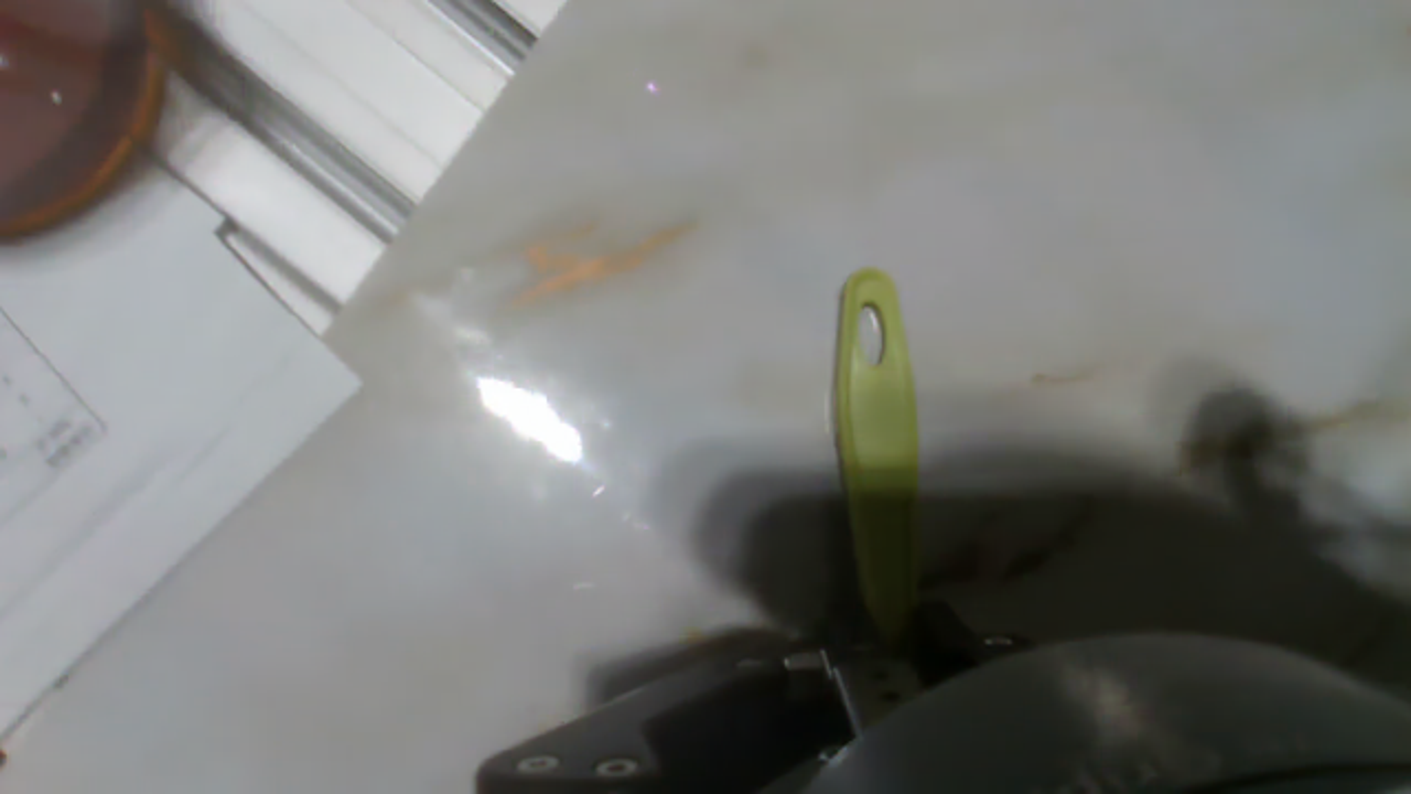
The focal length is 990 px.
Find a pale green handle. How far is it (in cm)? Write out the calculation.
Location: (874, 406)
Endpoints: (841, 461), (918, 455)
Span in the image = √((918 - 841)² + (461 - 455)²) = 77 px
Real span ≈ 1.7 cm
Distance from the camera = focal length · real span / span in the image = 990 · 1.7 / 77 = 21.9 cm
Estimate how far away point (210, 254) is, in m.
0.208
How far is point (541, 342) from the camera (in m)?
0.215
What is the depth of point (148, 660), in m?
0.203
